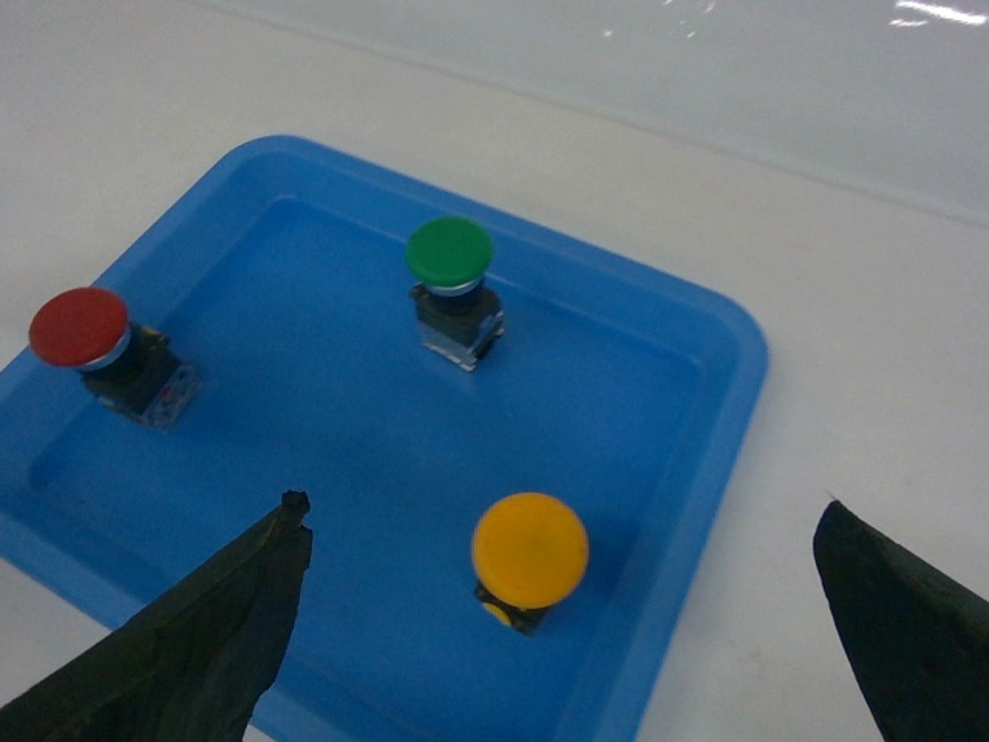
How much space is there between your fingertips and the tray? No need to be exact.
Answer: Roughly 24 cm.
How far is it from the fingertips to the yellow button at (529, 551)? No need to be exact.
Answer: Roughly 12 cm.
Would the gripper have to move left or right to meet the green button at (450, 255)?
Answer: Left.
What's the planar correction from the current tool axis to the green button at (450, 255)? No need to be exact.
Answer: Left: 4 cm, then down: 2 cm.
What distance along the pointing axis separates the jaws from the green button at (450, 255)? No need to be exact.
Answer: Roughly 20 cm.
